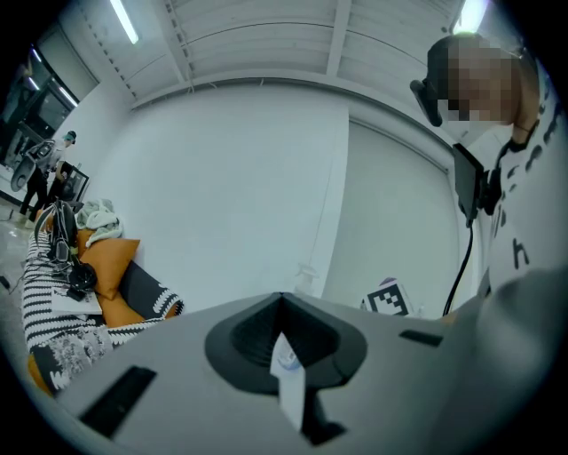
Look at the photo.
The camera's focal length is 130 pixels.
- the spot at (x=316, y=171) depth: 0.739 meters
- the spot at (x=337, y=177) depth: 0.727 meters
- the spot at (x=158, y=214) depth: 0.695 meters
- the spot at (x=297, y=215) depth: 0.667 meters
